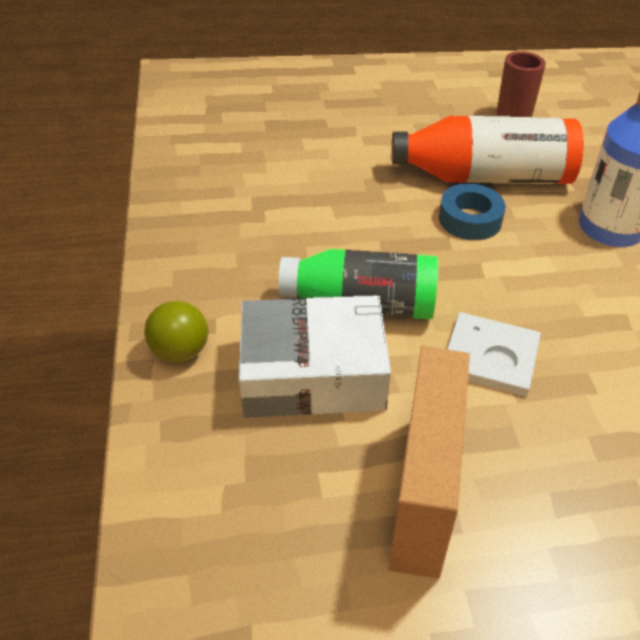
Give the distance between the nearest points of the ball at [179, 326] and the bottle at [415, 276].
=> 0.057 m
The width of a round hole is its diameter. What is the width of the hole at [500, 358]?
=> 0.025 m
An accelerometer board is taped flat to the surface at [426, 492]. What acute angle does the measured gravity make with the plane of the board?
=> 90°
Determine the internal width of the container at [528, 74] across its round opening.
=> 0.030 m
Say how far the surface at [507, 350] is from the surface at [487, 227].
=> 0.133 m
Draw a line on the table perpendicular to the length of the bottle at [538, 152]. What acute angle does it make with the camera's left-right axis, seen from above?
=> 90°
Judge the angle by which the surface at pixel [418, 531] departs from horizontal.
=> 90°
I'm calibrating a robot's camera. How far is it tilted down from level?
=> 46°
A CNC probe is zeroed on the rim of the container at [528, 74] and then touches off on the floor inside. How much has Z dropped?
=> 0.062 m
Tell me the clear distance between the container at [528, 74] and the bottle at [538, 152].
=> 0.046 m
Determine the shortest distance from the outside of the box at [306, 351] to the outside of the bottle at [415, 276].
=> 0.006 m
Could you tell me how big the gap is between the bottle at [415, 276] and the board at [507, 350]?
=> 0.017 m
